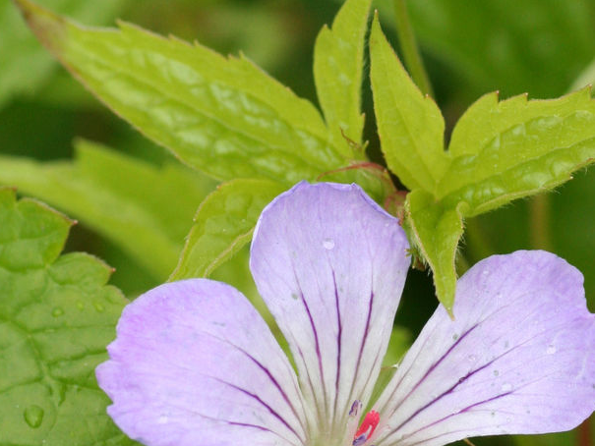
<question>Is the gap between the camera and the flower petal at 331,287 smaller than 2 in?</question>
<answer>no</answer>
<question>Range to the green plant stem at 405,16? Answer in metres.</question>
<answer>0.106</answer>
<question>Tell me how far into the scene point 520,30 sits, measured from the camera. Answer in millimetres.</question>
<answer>145</answer>
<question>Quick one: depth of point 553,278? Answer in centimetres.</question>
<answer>9.7</answer>
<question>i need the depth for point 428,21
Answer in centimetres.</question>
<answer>14.1</answer>
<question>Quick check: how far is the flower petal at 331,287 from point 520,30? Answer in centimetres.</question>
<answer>5.0</answer>
